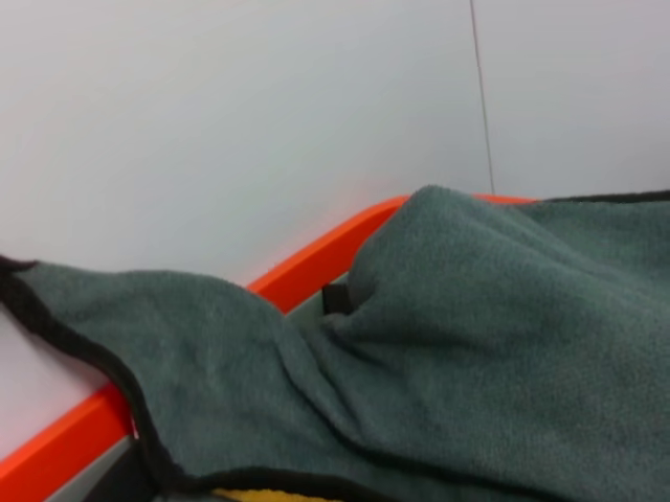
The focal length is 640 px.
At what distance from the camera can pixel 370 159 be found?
368 millimetres

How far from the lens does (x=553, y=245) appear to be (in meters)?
0.264

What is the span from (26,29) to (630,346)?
0.796 feet

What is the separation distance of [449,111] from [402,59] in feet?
0.179

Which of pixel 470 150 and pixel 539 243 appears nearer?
pixel 539 243

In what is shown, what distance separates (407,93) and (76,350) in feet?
0.760

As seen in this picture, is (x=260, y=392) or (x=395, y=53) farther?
(x=395, y=53)

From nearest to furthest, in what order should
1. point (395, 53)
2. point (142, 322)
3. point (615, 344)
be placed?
point (615, 344) < point (142, 322) < point (395, 53)

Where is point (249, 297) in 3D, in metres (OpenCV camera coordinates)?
(-0.036, 0.020, 0.292)

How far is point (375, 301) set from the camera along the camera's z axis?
25.8 centimetres

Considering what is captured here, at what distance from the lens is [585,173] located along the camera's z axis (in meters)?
0.541

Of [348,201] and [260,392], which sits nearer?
[260,392]

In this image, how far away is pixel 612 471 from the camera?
0.205 m

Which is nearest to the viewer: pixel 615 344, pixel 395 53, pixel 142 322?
pixel 615 344

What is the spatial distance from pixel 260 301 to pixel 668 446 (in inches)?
6.70

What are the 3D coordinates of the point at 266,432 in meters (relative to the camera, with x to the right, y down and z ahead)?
(-0.025, 0.074, 0.265)

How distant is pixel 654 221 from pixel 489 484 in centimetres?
13.6

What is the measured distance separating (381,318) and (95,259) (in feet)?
0.410

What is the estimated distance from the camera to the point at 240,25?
0.970 ft

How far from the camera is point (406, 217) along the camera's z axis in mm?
262

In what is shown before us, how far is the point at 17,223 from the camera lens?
0.827 feet

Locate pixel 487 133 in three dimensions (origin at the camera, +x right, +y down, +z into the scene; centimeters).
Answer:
(11.1, -8.4, 44.5)

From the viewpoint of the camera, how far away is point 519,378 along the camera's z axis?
22.7cm
